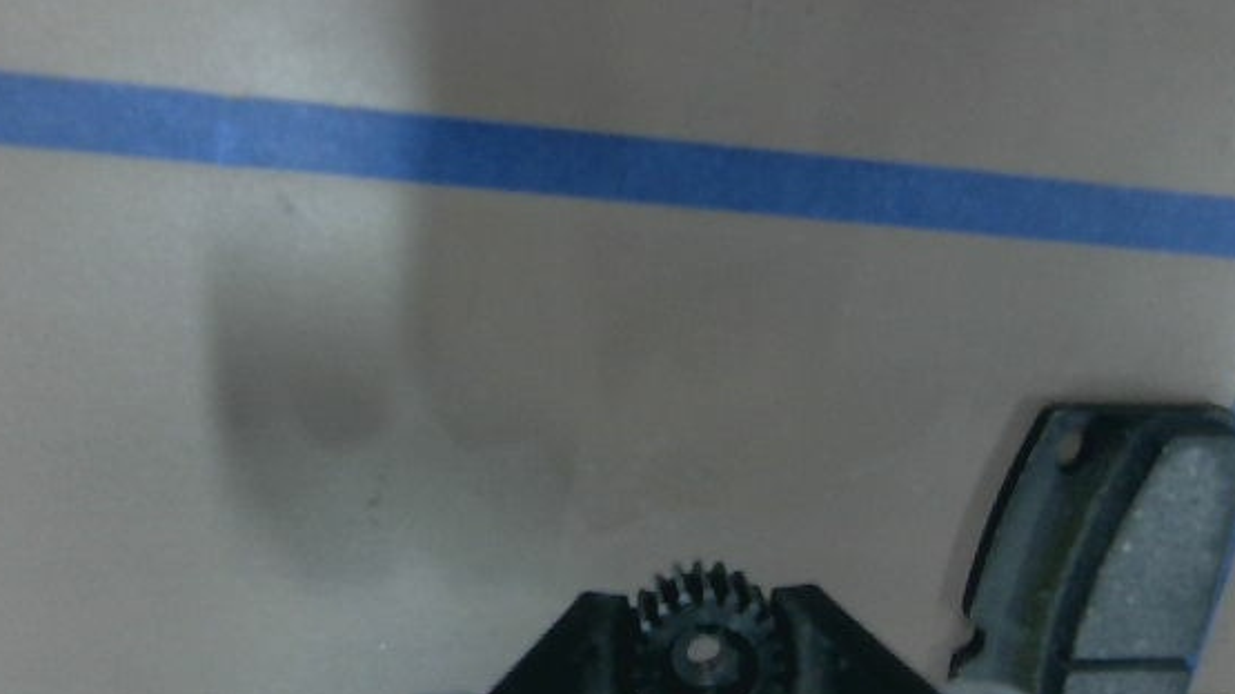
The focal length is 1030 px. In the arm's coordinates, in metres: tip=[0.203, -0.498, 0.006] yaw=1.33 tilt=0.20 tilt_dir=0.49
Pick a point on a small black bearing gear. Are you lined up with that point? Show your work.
Small black bearing gear: at (710, 641)
Where the gripper would land: (695, 636)
Offset right in the image ≈ -0.001 m
Offset up in the image ≈ 0.011 m
Image right, in the arm's axes = (cos(yaw), sin(yaw)) = (cos(1.33), sin(1.33)) = (0.238, 0.971)
Image up, in the arm's axes = (-sin(yaw), cos(yaw)) = (-0.971, 0.238)
Move = offset right * image right + offset up * image up = -0.001 * (0.238, 0.971) + 0.011 * (-0.971, 0.238) = (-0.011, 0.002) m
Target = tip + move = (0.203, -0.498) + (-0.011, 0.002) = (0.192, -0.496) m
Distance to move = sqrt((-0.011)^2 + 0.002^2) = 0.011 m
Lined up (within 0.02 m)? 0.011 < 0.02, so yes
